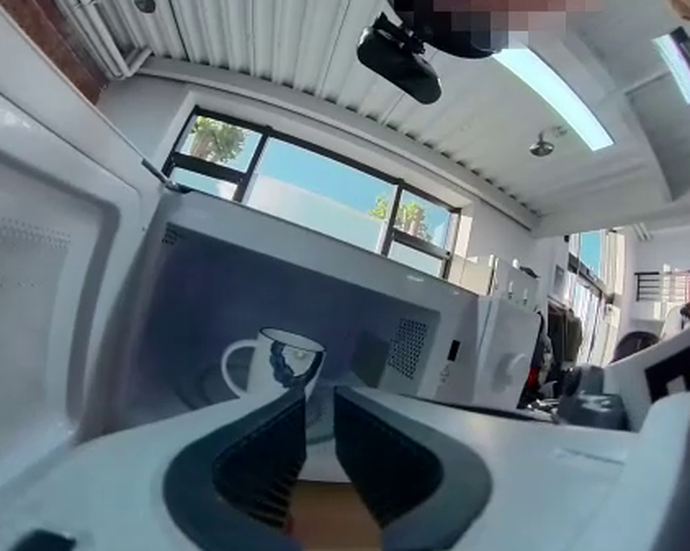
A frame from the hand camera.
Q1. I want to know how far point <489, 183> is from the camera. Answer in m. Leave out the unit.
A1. 3.040

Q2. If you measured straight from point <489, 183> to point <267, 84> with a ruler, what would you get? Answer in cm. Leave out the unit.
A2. 302.3

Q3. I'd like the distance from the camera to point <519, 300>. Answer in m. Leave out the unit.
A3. 2.630

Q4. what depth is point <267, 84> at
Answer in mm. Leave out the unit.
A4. 2228

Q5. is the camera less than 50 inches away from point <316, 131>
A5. nope

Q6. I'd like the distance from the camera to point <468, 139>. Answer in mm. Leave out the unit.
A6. 2425

